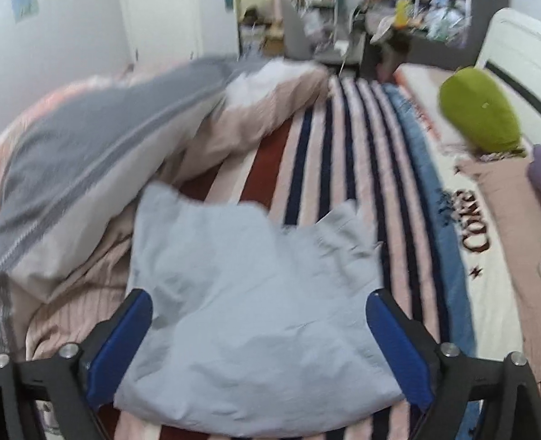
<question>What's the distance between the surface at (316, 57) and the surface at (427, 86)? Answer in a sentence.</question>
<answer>The vector from the surface at (316, 57) to the surface at (427, 86) has a length of 87.0 cm.</answer>
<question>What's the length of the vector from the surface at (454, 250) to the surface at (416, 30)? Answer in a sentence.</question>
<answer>A straight line from the surface at (454, 250) to the surface at (416, 30) would be 133.3 cm long.</answer>
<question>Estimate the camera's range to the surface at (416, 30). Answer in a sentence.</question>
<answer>Looking through the camera, the surface at (416, 30) is about 113.7 cm away.</answer>
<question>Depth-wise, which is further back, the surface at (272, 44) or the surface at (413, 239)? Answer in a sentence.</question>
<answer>In terms of distance to the camera, between the surface at (272, 44) and the surface at (413, 239) the larger belongs to the surface at (272, 44).</answer>
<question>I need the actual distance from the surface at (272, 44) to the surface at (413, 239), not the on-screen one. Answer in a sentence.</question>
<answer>Measured in 3D, the distance from the surface at (272, 44) to the surface at (413, 239) is 251.2 cm.</answer>
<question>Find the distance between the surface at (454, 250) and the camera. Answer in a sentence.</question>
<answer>Seen from the camera, the surface at (454, 250) lies at a depth of 56.5 cm.</answer>
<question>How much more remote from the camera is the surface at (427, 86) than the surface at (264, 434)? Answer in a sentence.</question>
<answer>The camera's distance to the surface at (427, 86) is greater than its distance to the surface at (264, 434) by 73.3 cm.</answer>
